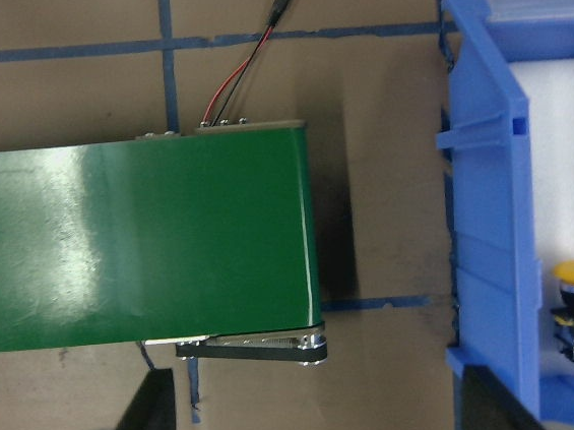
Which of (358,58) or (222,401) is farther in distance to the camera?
(222,401)

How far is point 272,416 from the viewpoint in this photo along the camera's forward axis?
433 millimetres

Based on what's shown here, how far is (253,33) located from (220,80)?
0.049m

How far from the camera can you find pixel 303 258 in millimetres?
351

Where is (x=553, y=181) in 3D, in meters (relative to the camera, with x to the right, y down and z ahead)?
(0.216, -0.027, 0.385)

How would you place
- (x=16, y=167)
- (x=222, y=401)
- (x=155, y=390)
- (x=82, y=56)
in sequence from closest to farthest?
(x=155, y=390)
(x=16, y=167)
(x=82, y=56)
(x=222, y=401)

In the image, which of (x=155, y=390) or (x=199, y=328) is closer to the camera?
(x=155, y=390)

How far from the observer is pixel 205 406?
0.432 metres

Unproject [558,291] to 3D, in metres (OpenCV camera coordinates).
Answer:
(0.222, 0.062, 0.390)

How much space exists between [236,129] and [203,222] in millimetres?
72

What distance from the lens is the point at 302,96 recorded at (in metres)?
0.408

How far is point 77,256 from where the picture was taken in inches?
13.72

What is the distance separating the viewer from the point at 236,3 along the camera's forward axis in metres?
0.401

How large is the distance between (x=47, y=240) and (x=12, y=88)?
154 millimetres

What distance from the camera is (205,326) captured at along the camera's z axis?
35.2 centimetres

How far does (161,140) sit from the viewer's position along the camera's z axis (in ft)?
1.116

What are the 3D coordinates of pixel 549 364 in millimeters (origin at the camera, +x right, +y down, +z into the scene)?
(220, 126, 401)

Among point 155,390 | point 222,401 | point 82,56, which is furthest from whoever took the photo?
point 222,401

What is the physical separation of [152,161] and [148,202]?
0.101 ft

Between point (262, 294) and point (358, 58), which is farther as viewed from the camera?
point (358, 58)

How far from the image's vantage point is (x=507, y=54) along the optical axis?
370 mm

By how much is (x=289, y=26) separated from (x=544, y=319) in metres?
0.325

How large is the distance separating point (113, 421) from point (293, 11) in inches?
15.74
